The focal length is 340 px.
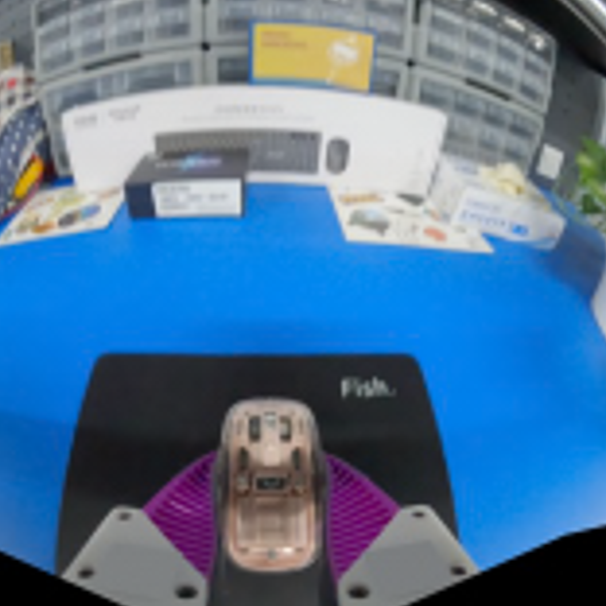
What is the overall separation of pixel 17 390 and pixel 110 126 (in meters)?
0.36

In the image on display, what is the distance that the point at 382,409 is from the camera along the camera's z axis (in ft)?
0.77

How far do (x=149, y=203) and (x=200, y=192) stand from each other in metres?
0.07

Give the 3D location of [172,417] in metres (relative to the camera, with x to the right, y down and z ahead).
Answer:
(-0.088, 0.078, 0.211)

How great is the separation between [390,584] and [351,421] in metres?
0.17

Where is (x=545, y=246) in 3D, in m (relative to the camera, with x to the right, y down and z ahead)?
(0.404, -0.099, 0.444)

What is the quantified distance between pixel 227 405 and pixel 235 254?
0.564 feet

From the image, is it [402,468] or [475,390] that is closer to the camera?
[402,468]

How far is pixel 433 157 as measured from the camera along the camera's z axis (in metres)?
0.43

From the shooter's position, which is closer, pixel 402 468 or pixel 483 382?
pixel 402 468

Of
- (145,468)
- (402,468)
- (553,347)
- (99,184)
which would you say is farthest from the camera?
(99,184)

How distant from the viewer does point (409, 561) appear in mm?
68

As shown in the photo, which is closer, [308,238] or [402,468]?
[402,468]

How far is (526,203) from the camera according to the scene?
15.69 inches

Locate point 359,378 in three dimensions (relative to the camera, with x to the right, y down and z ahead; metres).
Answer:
(0.043, 0.056, 0.250)

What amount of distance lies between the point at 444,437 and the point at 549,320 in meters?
0.24

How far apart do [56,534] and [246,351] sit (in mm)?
203

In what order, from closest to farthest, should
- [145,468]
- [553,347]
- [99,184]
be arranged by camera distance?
[145,468] < [553,347] < [99,184]

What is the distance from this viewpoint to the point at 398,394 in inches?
9.56

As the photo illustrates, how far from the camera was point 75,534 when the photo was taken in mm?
138

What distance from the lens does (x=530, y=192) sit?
0.43 m

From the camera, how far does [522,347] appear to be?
29.3cm

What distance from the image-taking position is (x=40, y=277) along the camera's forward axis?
0.30 meters
